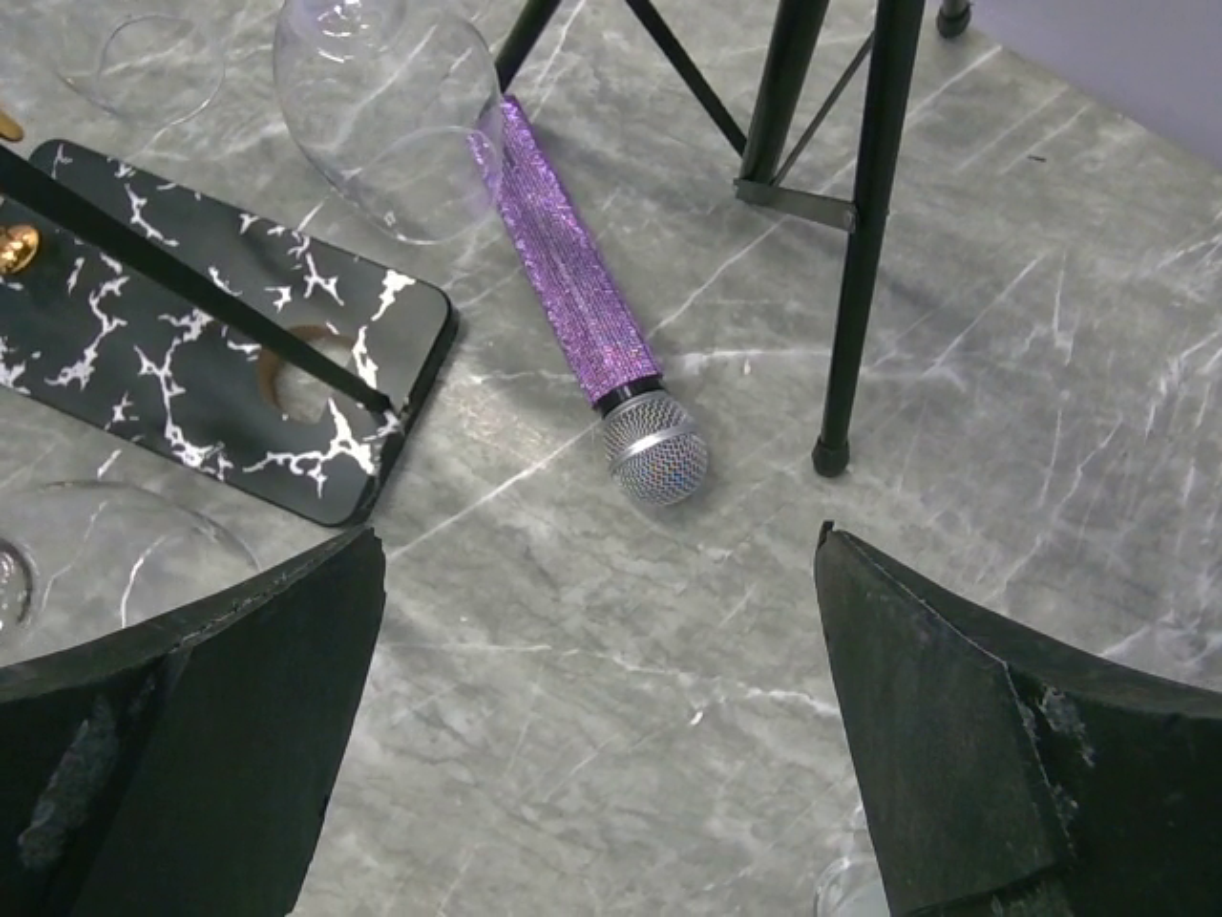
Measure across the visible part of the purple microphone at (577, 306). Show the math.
Real span ≈ 4.0 cm
Endpoints: (548, 321), (616, 287)
Apparent span = √((616 - 548)² + (321 - 287)²) = 76 px
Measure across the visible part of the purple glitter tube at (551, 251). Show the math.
Real span ≈ 3.7 cm
Endpoints: (526, 265), (589, 233)
Apparent span = √((589 - 526)² + (265 - 233)²) = 71 px
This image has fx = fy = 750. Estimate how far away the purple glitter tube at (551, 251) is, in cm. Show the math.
Depth = focal length × real span / apparent span = 750 × 3.7 / 71 = 39.1 cm
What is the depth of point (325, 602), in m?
0.121
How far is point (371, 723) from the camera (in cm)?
38.2
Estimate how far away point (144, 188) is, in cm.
41.7
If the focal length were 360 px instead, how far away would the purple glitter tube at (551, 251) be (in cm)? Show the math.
Depth = focal length × real span / apparent span = 360 × 3.7 / 71 = 18.8 cm
